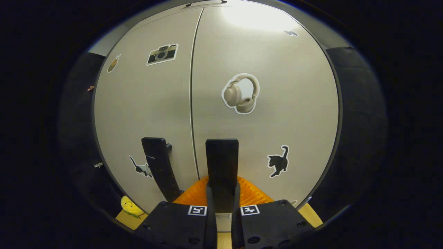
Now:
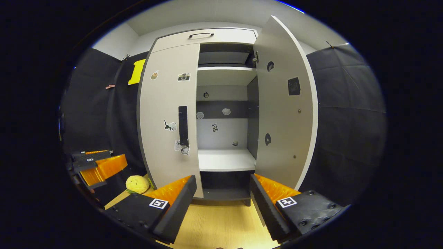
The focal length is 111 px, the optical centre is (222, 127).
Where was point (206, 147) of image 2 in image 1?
hidden
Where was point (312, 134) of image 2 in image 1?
moved
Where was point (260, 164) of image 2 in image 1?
hidden
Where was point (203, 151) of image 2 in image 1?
hidden
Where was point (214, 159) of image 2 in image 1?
hidden
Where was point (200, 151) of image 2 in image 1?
hidden
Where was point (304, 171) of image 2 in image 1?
moved
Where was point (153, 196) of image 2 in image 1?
on the gripper
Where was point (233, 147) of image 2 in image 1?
hidden
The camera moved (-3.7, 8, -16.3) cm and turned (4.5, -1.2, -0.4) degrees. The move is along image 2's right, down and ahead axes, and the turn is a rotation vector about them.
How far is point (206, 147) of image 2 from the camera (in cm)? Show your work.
Same point in image 1: hidden, so can't triangulate
Estimated depth ≈ 70.7 cm
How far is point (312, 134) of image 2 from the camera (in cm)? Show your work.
Same point in image 1: it moved, so can't triangulate
Estimated depth ≈ 13.9 cm
